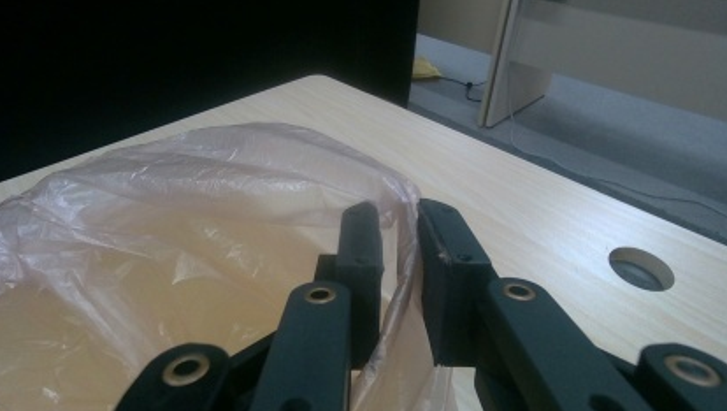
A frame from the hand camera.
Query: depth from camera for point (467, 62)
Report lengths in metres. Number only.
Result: 2.22
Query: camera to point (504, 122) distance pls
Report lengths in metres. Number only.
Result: 1.87
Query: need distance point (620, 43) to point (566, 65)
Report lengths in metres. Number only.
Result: 0.19
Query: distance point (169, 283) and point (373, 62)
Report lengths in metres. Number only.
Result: 1.23
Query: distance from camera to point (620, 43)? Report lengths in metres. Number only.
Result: 1.31
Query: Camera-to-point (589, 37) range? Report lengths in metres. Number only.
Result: 1.36
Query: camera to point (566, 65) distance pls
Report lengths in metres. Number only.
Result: 1.46
